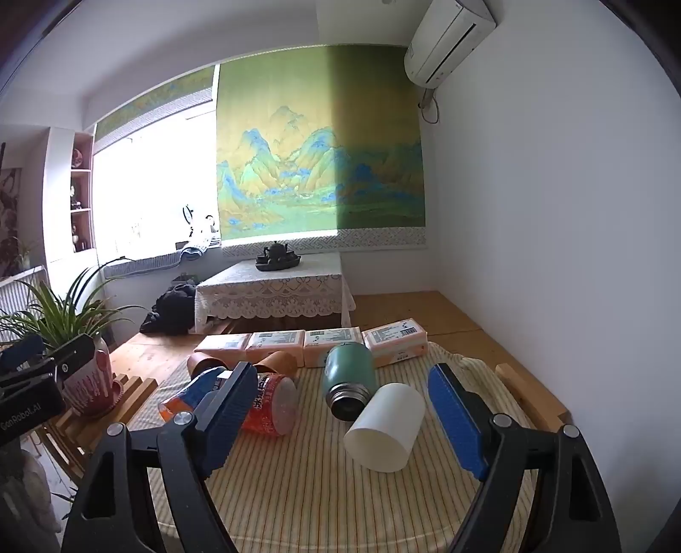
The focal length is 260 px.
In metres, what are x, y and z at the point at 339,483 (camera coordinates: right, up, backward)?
(-0.003, -0.218, -0.243)

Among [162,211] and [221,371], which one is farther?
[162,211]

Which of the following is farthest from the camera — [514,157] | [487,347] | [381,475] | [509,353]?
[487,347]

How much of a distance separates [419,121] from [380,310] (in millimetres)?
1399

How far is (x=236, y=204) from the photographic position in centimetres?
170.8

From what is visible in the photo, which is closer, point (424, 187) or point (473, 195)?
point (473, 195)

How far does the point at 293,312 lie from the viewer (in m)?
1.193

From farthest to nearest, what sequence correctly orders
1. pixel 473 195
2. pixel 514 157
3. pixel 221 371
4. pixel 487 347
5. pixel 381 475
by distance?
pixel 473 195
pixel 487 347
pixel 514 157
pixel 221 371
pixel 381 475

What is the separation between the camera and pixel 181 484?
4.3 centimetres

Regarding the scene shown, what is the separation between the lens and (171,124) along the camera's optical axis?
2.039m

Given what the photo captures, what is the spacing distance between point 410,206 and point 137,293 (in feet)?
7.883

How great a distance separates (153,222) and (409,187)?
106.26 inches

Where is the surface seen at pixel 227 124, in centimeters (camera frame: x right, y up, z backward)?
(-84.9, 124.8, -150.2)

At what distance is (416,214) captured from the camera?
1.768 m

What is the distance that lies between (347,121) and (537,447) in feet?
6.398

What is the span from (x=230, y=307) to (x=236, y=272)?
28.5cm

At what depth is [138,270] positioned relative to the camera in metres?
1.771

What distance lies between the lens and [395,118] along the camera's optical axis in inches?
60.77

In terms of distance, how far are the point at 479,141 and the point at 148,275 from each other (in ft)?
8.332

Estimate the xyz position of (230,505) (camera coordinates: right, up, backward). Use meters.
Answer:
(-0.125, -0.238, -0.200)

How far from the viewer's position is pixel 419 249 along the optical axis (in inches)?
72.58

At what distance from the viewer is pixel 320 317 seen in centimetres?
128.3

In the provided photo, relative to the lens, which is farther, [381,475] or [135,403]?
[135,403]
